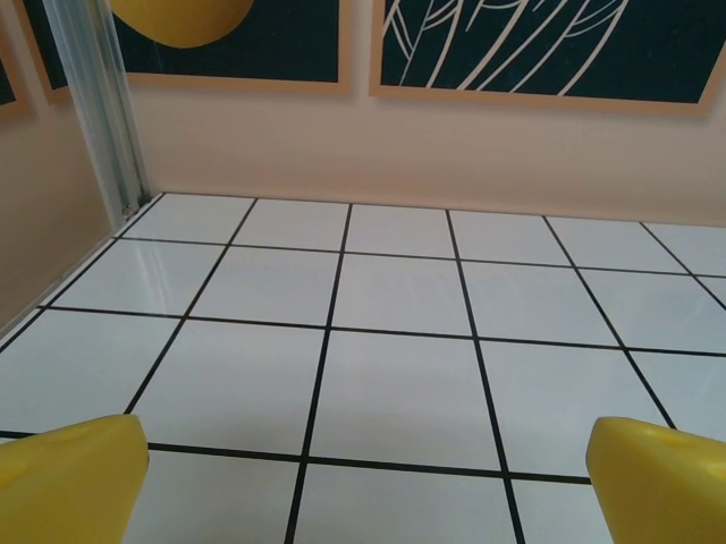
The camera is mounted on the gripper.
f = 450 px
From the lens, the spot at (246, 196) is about 18.9 inches away.
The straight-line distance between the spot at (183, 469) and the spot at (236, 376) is 2.5 inches.
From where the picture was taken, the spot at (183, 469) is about 8.5 inches away.
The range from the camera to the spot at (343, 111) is 18.1 inches.
